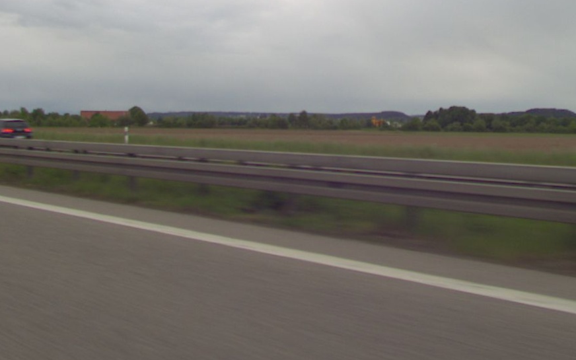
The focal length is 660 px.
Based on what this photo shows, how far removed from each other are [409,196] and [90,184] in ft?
23.0

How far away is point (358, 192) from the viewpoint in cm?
807

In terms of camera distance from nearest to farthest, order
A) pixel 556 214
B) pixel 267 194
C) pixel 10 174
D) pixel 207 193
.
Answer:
1. pixel 556 214
2. pixel 267 194
3. pixel 207 193
4. pixel 10 174

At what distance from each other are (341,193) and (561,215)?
8.83ft

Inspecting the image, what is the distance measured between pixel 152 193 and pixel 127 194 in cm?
66

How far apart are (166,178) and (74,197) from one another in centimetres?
227

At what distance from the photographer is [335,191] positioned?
329 inches

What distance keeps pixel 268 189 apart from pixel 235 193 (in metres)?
2.09

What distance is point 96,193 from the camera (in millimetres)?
12118

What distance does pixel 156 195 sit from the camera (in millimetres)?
11777

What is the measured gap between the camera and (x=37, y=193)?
12.8 metres

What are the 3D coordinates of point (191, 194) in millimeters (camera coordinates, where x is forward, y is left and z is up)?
(11638, 1660, -223)

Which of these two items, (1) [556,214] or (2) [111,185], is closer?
(1) [556,214]

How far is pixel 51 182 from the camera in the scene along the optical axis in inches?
544

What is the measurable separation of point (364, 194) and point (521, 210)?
1.93m

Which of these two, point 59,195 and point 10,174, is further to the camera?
point 10,174

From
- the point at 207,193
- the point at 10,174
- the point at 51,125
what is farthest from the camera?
the point at 51,125

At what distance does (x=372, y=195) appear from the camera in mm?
7881

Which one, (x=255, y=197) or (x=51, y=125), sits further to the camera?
(x=51, y=125)

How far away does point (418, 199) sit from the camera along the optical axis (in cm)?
750

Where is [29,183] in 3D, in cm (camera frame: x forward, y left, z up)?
(1374, 524, -3)

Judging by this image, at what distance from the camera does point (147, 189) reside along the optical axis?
12386 millimetres

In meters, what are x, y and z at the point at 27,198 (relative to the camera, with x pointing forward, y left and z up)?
(12.16, 4.67, -0.30)
